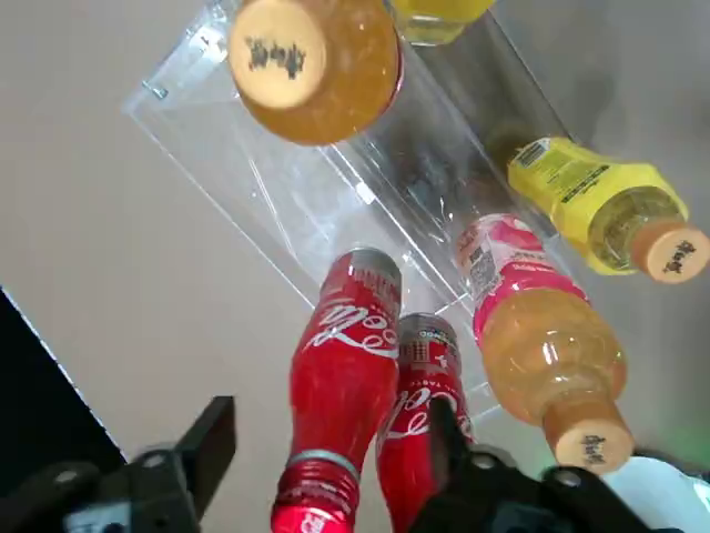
Which do the jaws come closer to, the cap at (277, 39) or the bottle at (617, 211)? Reply in plain English.
The cap, it's closer.
